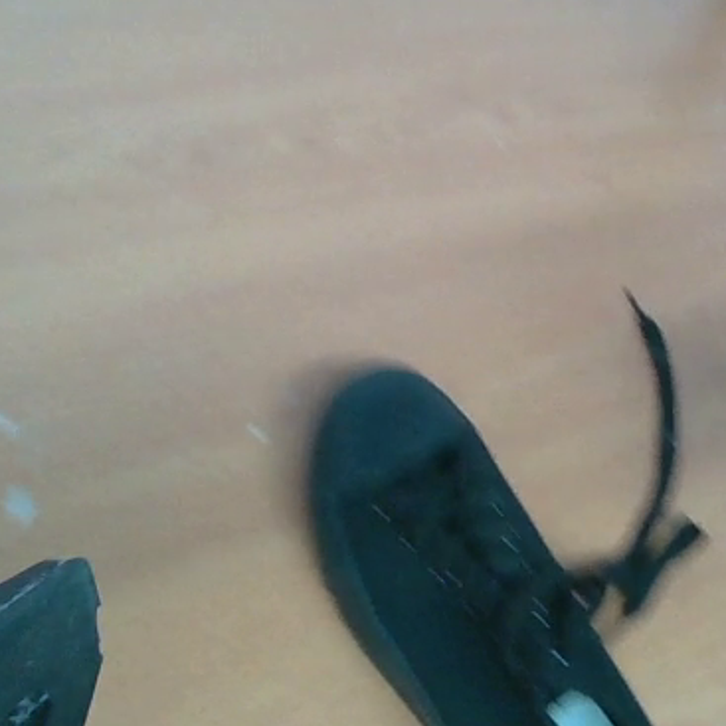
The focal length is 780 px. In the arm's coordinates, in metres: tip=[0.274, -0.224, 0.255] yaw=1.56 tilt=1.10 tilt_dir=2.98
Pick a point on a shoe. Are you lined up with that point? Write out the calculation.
Shoe: at (452, 592)
Going straight down, the gripper lands: below the image
Error right in the image ≈ 0.055 m
Error up in the image ≈ 0.069 m
Image right, in the arm's axes = (cos(yaw), sin(yaw)) = (cos(1.56), sin(1.56)) = (0.011, 1.000)
Image up, in the arm's axes = (-sin(yaw), cos(yaw)) = (-1.000, 0.011)
Move = error right · image right + error up · image up = 0.055 · (0.011, 1.000) + 0.069 · (-1.000, 0.011) = (-0.068, 0.056) m
Goal = tip + move = (0.274, -0.224) + (-0.068, 0.056) = (0.206, -0.168) m
Distance to move = √((-0.068)² + 0.056²) = 0.088 m
Lined up (within 0.02 m)? 0.088 ≥ 0.02, so no
